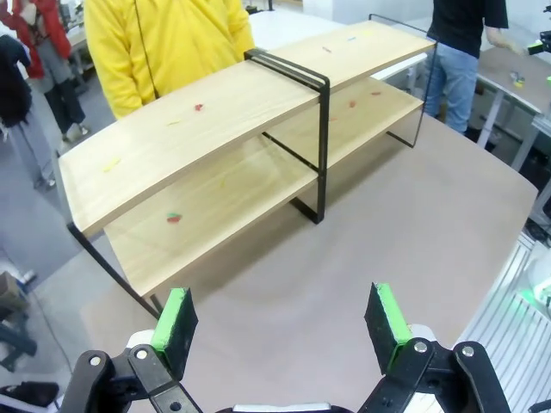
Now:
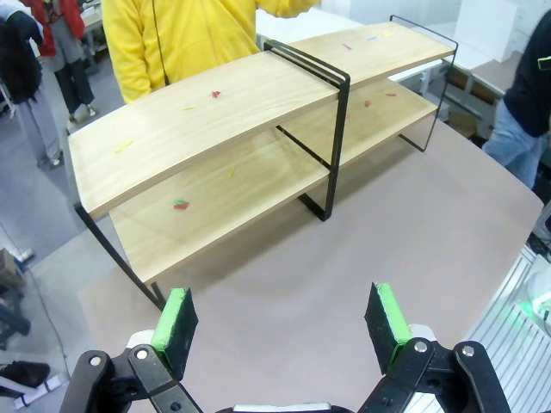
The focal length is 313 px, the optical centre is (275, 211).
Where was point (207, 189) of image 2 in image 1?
[199, 201]
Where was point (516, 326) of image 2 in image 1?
[518, 314]
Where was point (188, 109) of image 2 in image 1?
[174, 124]
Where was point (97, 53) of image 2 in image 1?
[85, 72]
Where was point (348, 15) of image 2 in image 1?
[330, 16]
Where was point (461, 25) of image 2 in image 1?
hidden
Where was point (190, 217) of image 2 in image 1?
[184, 229]
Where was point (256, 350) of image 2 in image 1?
[258, 356]
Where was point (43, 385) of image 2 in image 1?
[53, 404]
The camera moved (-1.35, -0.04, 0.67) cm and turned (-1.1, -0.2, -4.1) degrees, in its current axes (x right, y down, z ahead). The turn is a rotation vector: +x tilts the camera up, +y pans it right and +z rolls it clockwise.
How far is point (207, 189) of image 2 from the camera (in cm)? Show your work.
In image 1: (199, 201)
Lens distortion: small
Without the rotation = (199, 201) rotated by (1.1, 0.2, 4.1) degrees = (201, 190)
Disparity in x = 201 - 207 = -6 px, too small to triangulate
Depth ≈ 57.9 cm
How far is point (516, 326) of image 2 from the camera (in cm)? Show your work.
In image 1: (518, 314)
Lens distortion: too large to triangulate
Depth ≈ 63.5 cm
